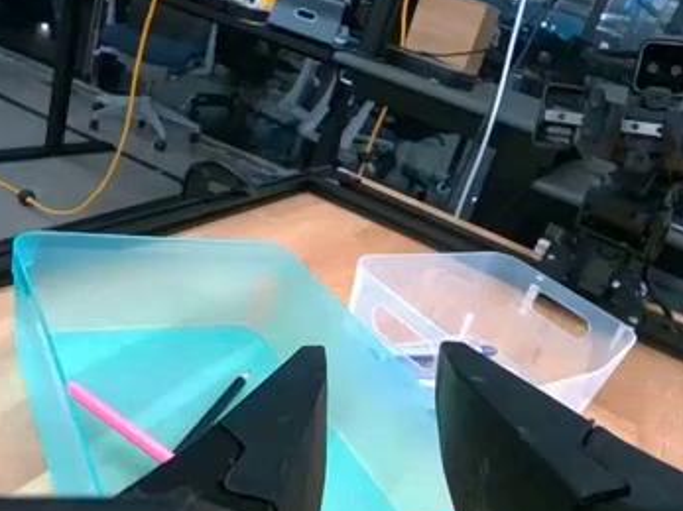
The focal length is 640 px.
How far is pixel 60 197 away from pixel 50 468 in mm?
2646

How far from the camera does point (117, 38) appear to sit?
3.462 m

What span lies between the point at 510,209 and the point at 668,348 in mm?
423

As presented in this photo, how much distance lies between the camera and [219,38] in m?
3.512

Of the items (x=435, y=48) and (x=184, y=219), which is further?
(x=435, y=48)

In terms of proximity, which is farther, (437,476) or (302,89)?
(302,89)

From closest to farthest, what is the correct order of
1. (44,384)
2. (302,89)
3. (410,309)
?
(44,384) → (410,309) → (302,89)

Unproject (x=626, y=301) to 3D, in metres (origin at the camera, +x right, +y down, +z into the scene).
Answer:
(0.312, 0.051, 0.708)

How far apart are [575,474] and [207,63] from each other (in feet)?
12.288

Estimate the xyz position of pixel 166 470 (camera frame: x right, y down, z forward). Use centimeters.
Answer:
(-1.8, 2.2, 6.3)

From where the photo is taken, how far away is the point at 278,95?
11.516 feet

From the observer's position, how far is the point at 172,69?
3.541 metres

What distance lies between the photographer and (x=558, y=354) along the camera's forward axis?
1.781 ft

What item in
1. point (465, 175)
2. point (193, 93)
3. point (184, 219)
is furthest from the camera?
point (193, 93)

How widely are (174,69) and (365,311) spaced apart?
341.3 centimetres

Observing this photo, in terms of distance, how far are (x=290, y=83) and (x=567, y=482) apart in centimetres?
355.6

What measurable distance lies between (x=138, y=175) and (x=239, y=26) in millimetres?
1339

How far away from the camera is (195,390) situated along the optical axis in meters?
0.392

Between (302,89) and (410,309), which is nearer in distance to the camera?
(410,309)

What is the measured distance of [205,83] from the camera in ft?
11.830

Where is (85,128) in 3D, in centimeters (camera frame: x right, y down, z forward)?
(-140.4, -69.6, 344.2)

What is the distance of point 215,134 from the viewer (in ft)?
12.081

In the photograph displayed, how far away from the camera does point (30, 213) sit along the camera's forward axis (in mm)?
2494
